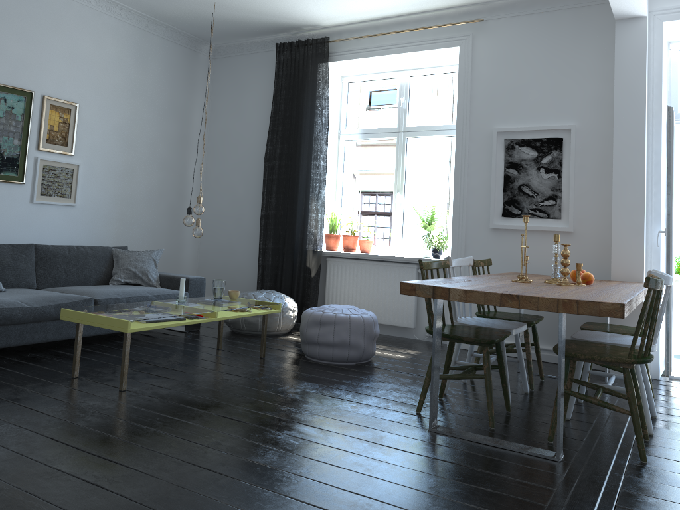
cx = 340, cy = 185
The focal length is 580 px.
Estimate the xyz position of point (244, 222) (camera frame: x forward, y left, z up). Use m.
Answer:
(6.59, 1.08, -0.42)

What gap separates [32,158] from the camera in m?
5.15

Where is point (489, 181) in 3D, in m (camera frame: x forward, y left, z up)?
(5.21, -1.33, 0.03)

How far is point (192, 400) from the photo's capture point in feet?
10.3

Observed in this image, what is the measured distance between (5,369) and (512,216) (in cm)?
393

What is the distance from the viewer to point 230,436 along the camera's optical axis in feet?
8.63

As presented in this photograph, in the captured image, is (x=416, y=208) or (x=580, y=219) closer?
(x=580, y=219)

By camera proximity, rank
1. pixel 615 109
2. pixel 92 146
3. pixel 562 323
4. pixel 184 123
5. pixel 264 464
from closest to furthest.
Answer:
pixel 264 464, pixel 562 323, pixel 615 109, pixel 92 146, pixel 184 123

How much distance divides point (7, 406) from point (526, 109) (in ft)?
14.2

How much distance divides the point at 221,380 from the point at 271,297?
1733 millimetres

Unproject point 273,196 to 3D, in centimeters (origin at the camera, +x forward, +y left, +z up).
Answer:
(621, 71, -12)

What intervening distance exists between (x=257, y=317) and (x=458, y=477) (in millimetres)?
3097

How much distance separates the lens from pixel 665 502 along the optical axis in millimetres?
2200

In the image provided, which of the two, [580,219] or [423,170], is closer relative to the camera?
[580,219]

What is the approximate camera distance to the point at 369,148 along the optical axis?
253 inches

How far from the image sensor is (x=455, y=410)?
3.26 m

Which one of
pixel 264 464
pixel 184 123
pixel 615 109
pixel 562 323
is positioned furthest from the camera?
pixel 184 123

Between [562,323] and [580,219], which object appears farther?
[580,219]

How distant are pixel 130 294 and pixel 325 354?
5.45 ft

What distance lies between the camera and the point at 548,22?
5.09 metres

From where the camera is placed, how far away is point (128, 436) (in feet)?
8.39

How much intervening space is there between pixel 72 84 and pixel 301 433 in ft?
13.7

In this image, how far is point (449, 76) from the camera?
603 cm
